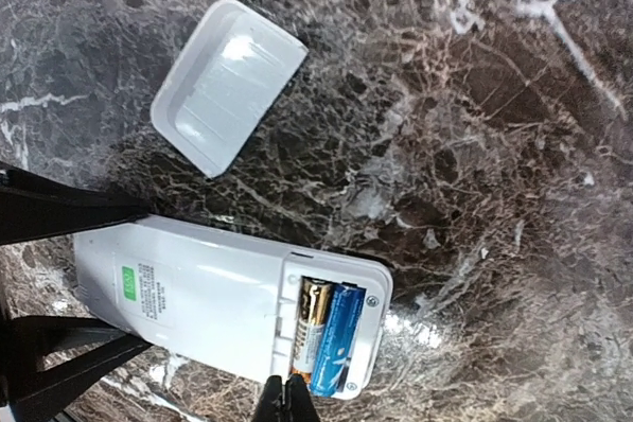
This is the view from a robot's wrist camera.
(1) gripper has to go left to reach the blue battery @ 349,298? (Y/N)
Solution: N
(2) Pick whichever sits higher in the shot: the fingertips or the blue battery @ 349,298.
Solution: The blue battery @ 349,298
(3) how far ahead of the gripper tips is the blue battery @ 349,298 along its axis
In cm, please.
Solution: Approximately 2.7 centimetres
